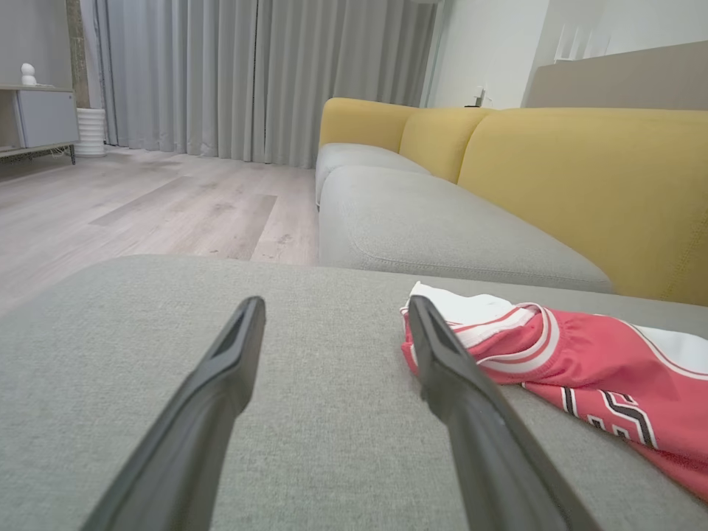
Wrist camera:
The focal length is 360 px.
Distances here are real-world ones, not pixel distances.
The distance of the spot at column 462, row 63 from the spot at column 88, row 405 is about 2986 mm.
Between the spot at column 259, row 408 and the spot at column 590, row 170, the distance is 999 mm.
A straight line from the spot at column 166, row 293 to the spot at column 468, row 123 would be 1668 mm long.
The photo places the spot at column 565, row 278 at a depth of 708 mm.
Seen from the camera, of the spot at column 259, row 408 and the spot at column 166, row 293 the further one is the spot at column 166, row 293.
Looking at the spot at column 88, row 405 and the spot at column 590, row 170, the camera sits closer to the spot at column 88, row 405.
